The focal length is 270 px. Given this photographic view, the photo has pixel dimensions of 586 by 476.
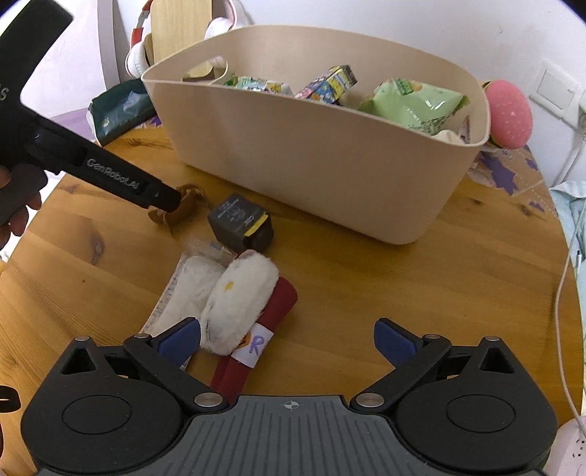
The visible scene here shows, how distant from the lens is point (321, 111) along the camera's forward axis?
0.132 m

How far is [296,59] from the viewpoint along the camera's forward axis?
288 mm

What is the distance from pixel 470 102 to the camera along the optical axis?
17.8cm

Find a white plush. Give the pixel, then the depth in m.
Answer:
[236,302], 0.150 m

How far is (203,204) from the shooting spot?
9.73 inches

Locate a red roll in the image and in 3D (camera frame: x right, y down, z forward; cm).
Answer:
(267,322), at (-1.6, 3.9, 15.2)

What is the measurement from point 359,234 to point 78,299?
0.269 m

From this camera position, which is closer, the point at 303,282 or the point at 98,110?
the point at 303,282

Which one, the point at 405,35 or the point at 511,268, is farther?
the point at 405,35

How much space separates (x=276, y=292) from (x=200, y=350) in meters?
0.073

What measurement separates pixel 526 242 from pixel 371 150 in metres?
0.234

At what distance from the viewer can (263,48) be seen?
0.936ft

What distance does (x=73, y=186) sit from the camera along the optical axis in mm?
281

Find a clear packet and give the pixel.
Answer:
(190,289)

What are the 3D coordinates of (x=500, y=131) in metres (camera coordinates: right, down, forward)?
(0.243, -0.145, 0.228)

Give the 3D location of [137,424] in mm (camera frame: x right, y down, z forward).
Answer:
(-34, 36, 42)

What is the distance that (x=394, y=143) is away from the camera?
0.421ft

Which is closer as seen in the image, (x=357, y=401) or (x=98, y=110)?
(x=357, y=401)

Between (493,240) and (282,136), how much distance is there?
0.227m

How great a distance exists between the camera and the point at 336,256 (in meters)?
0.216
